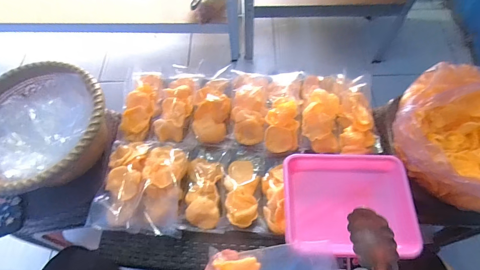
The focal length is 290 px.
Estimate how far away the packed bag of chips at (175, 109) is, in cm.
65.8
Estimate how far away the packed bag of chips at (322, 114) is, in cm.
64.1
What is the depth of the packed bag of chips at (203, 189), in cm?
59.1
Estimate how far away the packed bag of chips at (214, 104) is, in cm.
65.5
